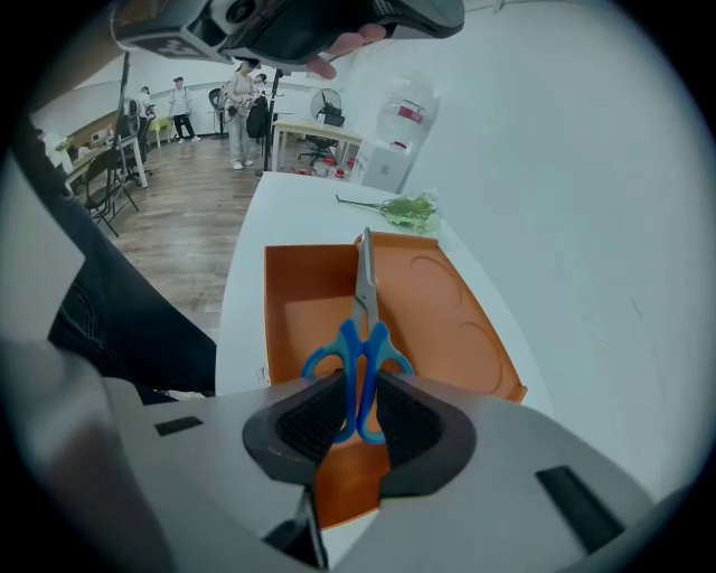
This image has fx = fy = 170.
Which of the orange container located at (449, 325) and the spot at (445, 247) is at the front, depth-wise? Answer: Of the orange container located at (449, 325) and the spot at (445, 247), the one in front from the camera's view is the orange container located at (449, 325).
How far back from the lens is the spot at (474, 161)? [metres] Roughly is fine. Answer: Along the camera's viewing axis, the spot at (474, 161) is 0.56 m out.
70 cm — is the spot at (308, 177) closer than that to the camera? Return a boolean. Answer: True
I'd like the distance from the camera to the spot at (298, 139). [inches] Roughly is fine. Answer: The spot at (298, 139) has a depth from the camera of 131 in.
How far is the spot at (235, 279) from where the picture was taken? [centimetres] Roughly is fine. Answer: Along the camera's viewing axis, the spot at (235, 279) is 19 cm out.
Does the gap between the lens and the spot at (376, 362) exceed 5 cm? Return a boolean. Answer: True
